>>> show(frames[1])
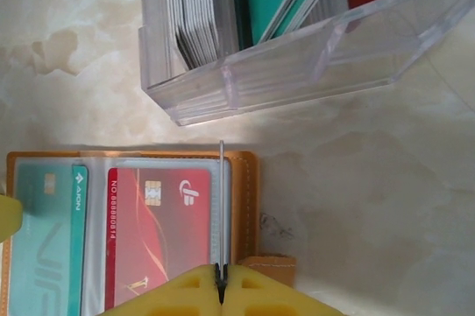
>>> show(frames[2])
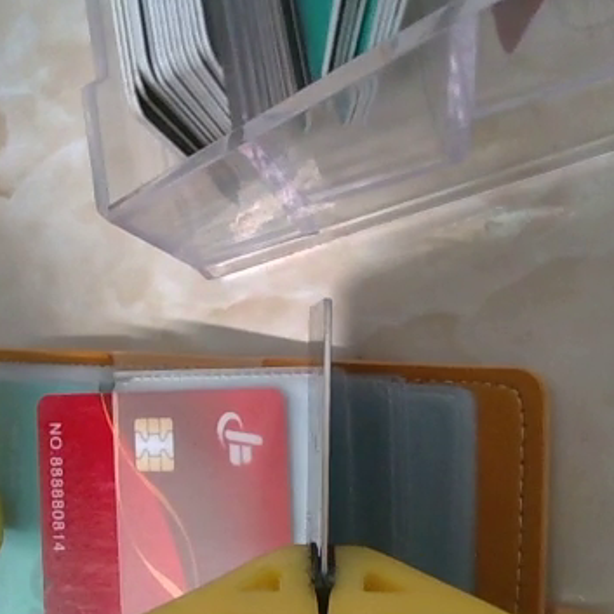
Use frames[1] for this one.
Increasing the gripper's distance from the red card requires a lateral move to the right.
